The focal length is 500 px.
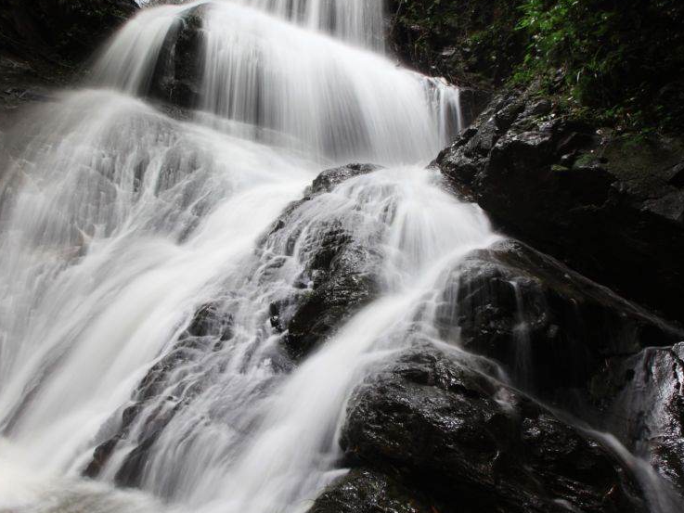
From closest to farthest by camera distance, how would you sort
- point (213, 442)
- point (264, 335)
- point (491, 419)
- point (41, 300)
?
point (491, 419)
point (213, 442)
point (264, 335)
point (41, 300)

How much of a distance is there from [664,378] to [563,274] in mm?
1170

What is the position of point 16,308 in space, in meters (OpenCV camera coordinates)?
(-3.39, 0.53, 5.23)

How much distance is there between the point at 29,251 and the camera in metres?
5.72

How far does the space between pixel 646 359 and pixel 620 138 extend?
2005 mm

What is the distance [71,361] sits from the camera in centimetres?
472

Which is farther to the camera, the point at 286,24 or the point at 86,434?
the point at 286,24

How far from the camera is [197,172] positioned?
7334 millimetres

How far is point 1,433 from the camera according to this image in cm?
431

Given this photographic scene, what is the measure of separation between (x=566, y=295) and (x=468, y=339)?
33.3 inches

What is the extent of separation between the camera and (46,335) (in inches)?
201

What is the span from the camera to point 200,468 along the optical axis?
3.38 metres

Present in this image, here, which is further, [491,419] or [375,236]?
[375,236]

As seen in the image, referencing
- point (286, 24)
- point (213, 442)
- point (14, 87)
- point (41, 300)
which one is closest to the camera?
point (213, 442)

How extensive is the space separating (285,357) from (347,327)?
0.58 m

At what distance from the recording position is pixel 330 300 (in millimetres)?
4298

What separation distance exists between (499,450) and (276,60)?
29.7ft

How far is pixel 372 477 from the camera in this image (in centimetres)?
286

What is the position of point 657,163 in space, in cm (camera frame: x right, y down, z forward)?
(265, -78, 415)

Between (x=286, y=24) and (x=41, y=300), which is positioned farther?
(x=286, y=24)

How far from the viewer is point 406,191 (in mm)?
5828

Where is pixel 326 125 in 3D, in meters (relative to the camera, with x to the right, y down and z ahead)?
(-0.31, -2.59, 9.72)

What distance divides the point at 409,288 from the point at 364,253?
575mm
